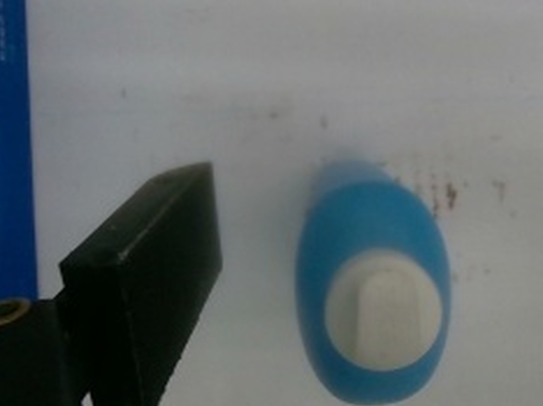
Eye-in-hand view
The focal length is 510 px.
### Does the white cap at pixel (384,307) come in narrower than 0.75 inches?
no

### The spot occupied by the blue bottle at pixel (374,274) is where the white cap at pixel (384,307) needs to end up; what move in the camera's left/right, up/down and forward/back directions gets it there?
0.1 inches left, 0.3 inches up, 0.0 inches forward

